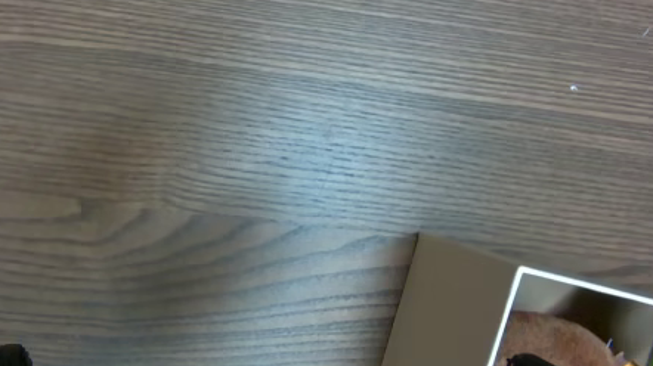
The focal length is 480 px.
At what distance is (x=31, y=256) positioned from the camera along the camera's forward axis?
0.263 metres

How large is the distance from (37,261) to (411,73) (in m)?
0.254

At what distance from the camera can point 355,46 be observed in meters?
0.300

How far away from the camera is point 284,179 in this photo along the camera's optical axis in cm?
29.3

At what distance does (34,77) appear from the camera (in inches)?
10.26

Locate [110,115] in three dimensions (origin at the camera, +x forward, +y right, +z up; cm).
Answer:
(27.0, -12.7, 4.0)

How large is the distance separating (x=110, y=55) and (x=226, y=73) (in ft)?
0.224

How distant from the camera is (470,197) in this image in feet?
1.044

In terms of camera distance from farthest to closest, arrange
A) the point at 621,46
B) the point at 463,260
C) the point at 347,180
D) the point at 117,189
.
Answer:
the point at 621,46 → the point at 347,180 → the point at 117,189 → the point at 463,260

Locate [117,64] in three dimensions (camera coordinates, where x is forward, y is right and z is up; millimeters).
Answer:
(270, -122, 70)

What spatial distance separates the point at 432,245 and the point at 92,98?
0.216 m

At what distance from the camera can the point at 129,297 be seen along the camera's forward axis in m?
0.276

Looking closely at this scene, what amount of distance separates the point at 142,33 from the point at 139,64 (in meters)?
0.018

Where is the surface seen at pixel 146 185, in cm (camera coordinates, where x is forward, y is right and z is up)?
(27.6, -10.7, -0.1)

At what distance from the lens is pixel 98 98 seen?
0.881ft

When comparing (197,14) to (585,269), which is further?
(585,269)

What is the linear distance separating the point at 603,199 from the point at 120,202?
0.311m

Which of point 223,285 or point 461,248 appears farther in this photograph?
point 223,285

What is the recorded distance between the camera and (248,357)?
293 mm

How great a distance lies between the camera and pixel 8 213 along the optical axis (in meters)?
0.260

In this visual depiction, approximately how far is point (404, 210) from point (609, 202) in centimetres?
14.1

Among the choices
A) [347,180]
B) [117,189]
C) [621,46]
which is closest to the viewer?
[117,189]

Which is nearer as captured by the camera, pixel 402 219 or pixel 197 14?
pixel 197 14
